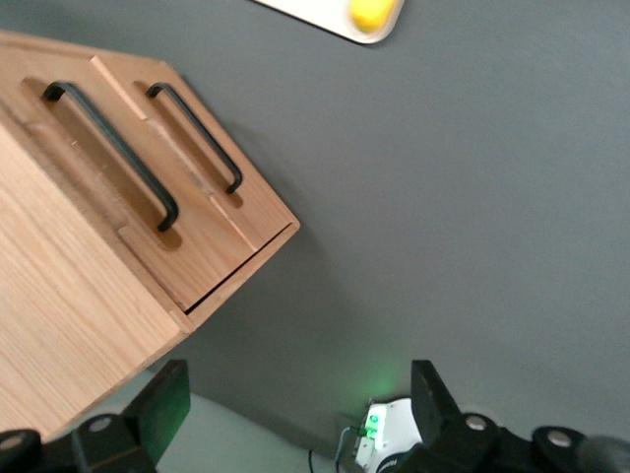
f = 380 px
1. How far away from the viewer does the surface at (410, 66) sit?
Approx. 52.2cm
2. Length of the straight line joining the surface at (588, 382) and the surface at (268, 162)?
Approx. 63.2cm
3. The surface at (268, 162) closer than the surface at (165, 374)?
No
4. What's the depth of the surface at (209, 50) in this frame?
Approx. 57.9cm
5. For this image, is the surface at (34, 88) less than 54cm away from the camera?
Yes
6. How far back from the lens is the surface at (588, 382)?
Approx. 61.1cm
